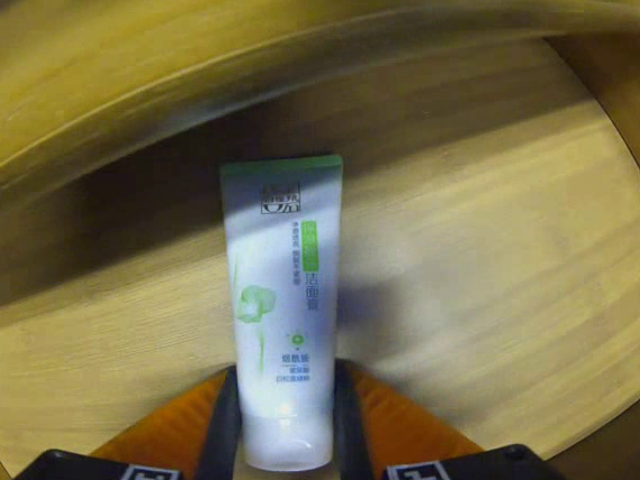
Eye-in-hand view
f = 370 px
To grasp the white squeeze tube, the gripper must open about 0.039 m.
